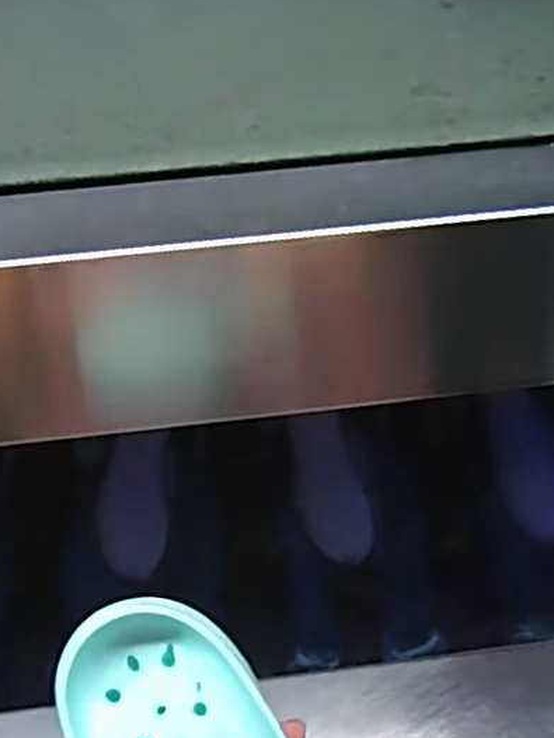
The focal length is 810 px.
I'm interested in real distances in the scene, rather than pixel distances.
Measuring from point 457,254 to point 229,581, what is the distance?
0.38 meters

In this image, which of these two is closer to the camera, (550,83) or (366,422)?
(550,83)

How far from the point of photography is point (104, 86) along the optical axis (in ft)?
1.23

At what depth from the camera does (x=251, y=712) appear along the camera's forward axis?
30.9 centimetres

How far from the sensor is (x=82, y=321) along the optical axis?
44.7 cm

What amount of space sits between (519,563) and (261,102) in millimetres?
514

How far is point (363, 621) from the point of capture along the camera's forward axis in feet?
2.30

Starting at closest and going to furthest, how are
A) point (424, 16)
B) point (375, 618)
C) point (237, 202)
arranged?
point (237, 202) → point (424, 16) → point (375, 618)

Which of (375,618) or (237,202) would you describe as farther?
(375,618)

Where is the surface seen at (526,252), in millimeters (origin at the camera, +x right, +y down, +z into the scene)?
(224, -102, 740)

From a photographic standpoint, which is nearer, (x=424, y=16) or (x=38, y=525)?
(x=424, y=16)

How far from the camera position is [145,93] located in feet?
1.22

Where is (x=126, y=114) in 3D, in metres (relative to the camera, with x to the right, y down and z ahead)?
(-0.064, -0.106, 0.360)

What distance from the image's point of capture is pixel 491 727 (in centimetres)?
56.7

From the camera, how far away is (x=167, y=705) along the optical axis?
31.1 cm

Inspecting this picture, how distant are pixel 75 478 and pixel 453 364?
0.37 m

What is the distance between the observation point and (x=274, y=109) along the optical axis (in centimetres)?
36.3

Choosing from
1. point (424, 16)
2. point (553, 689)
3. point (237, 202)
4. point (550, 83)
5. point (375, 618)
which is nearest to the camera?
point (237, 202)

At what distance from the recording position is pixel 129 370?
1.518ft

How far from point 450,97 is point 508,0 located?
103 millimetres

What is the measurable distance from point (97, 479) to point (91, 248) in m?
0.47

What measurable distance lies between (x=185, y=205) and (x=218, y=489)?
0.54 meters

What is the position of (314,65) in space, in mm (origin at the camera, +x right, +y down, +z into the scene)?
(17, -136, 389)
